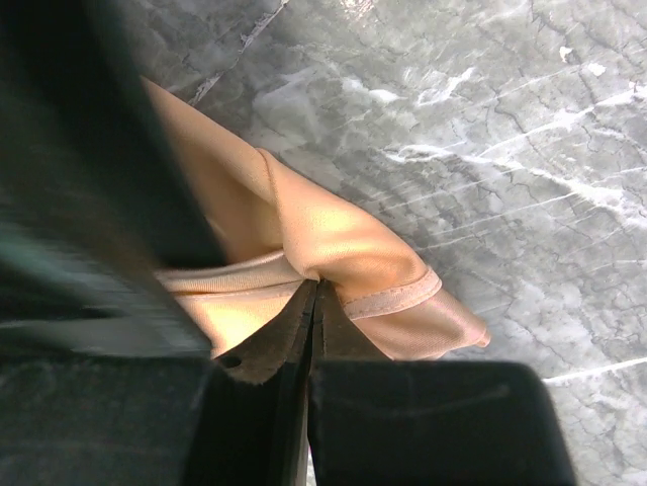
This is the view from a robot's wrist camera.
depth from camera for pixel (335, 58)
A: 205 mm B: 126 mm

B

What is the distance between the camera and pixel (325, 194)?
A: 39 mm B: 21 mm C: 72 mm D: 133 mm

D

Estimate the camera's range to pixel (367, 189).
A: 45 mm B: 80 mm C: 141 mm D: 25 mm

C

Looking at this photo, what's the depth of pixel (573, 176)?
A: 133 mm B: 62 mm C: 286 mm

A

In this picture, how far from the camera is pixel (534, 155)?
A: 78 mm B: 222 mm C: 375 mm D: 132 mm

D

